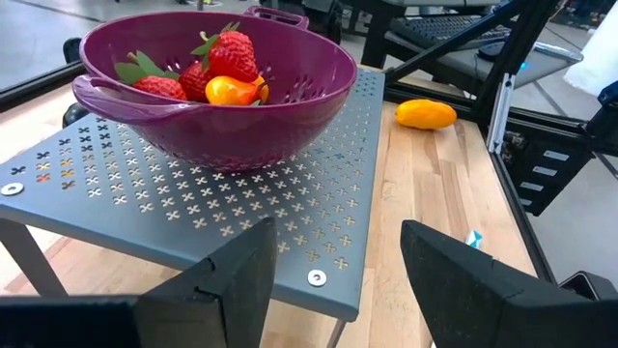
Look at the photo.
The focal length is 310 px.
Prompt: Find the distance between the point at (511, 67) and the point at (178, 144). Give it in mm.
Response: Approximately 617 mm

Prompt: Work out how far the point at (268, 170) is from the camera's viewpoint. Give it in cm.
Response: Approximately 21.0 cm

